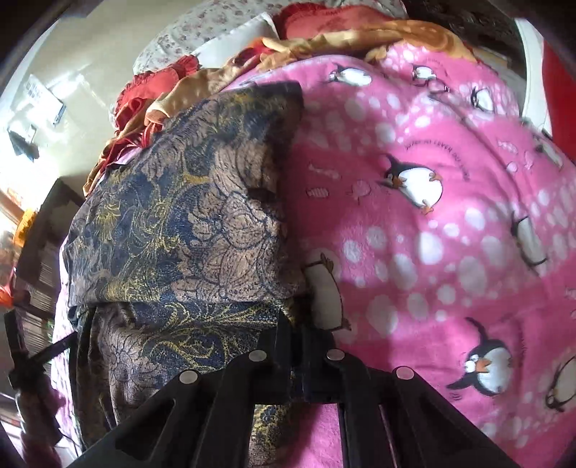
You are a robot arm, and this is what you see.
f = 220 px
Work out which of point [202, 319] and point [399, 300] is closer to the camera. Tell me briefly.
Point [399, 300] is in front.
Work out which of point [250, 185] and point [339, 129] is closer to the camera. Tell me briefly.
Point [250, 185] is in front.
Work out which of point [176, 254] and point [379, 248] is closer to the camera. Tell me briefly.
Point [379, 248] is in front.
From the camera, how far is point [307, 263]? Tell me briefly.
Somewhere near 12.2 centimeters.
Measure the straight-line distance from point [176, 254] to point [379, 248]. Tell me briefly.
They're about 13.6 centimeters apart.
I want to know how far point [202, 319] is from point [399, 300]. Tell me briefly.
~12.4 centimeters
